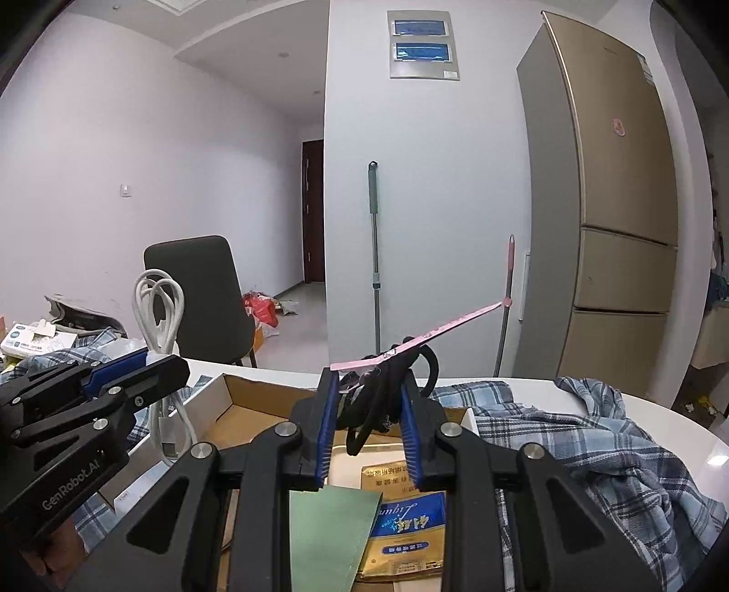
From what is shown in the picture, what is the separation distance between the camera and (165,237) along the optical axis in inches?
62.70

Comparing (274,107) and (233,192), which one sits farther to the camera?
(274,107)

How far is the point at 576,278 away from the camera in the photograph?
0.68m

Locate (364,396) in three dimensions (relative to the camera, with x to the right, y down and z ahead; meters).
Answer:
(0.000, 0.038, 0.113)

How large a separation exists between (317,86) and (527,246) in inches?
106.84

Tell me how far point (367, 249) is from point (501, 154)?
770 mm

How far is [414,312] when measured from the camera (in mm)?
1284

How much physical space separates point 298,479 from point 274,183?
354.9 cm

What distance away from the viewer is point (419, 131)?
105.8 cm

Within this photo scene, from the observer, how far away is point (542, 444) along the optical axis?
16.8cm

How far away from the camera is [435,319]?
127.3 cm

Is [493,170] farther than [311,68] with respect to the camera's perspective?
No

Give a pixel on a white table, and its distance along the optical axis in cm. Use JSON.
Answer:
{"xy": [284, 377], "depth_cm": 34.3}

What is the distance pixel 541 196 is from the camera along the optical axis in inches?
35.49

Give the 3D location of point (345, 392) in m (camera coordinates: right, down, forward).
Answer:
(-0.008, 0.038, 0.116)

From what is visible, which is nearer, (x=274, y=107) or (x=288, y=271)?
(x=274, y=107)

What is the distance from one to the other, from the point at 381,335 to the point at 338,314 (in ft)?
0.75

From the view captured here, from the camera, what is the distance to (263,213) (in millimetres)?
2946
